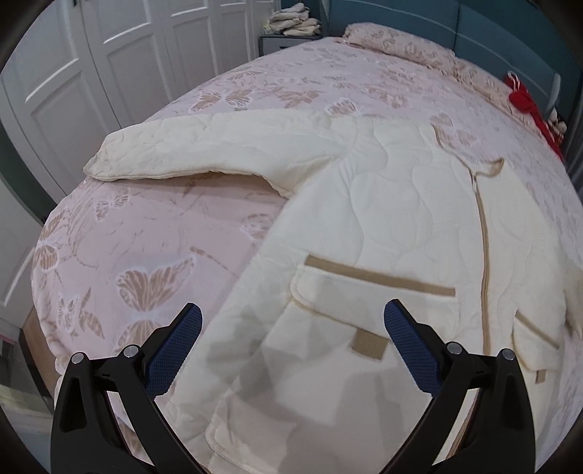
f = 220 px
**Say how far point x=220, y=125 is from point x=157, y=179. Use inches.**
around 5.3 in

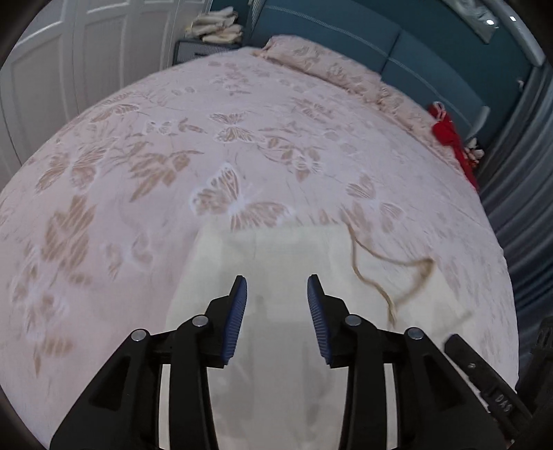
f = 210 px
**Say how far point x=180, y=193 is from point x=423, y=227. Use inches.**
around 19.3 in

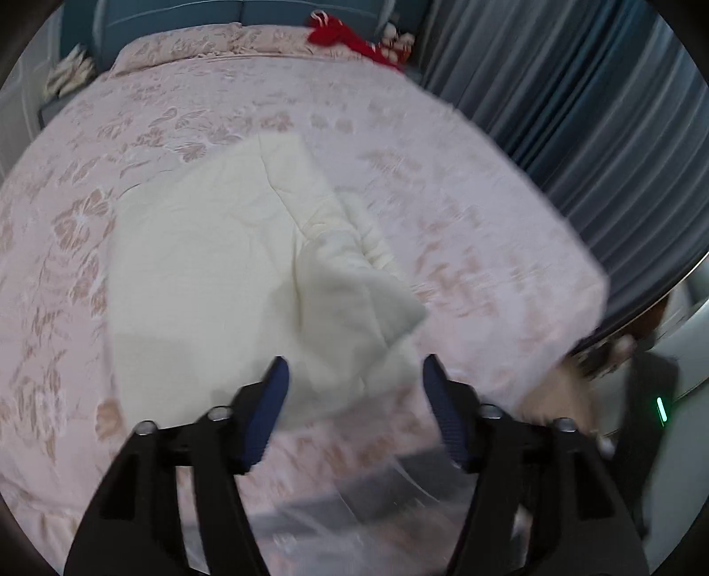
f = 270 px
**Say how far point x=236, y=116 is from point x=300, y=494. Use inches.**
around 27.2 in

